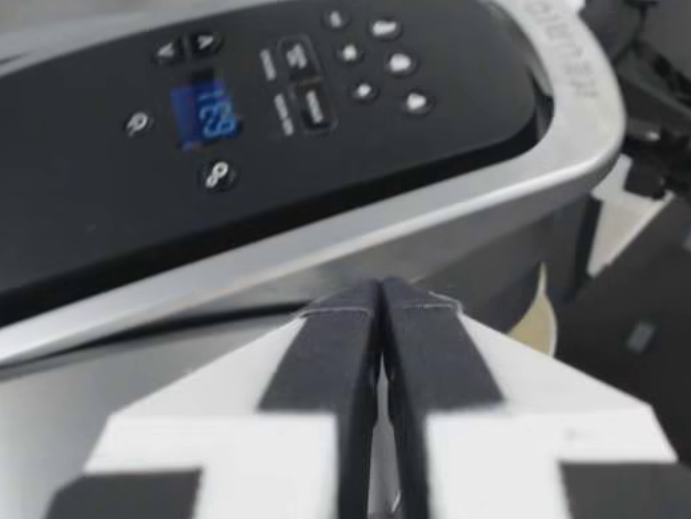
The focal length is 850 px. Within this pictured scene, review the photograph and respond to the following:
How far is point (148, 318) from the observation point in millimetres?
219

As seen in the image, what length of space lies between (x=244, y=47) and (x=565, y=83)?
3.77 inches

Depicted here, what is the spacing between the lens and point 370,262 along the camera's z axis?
228 mm

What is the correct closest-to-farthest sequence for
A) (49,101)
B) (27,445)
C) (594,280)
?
1. (27,445)
2. (49,101)
3. (594,280)

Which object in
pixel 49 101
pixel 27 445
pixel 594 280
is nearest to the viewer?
pixel 27 445

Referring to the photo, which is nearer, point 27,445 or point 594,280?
point 27,445

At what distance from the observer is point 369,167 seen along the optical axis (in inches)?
9.00

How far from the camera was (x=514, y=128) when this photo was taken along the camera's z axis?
0.235 metres

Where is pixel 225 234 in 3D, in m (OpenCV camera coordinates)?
(-0.031, -0.006, 0.224)

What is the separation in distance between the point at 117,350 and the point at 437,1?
142mm

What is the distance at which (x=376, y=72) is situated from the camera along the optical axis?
24.6 centimetres

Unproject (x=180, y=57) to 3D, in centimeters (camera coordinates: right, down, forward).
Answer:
(-4.9, -6.0, 25.4)

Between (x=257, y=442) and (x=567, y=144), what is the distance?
0.627 feet

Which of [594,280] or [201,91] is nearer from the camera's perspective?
[201,91]

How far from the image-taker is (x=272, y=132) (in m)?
0.236

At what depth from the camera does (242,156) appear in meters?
0.233

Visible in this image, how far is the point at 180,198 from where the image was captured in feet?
0.747

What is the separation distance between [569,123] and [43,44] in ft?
0.545

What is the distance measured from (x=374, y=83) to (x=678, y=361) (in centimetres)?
33.4

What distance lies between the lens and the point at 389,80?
0.245 metres

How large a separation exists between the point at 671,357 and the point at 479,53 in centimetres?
31.4

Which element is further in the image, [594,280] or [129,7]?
[594,280]

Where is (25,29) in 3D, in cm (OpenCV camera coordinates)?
(-10.3, -7.4, 27.9)
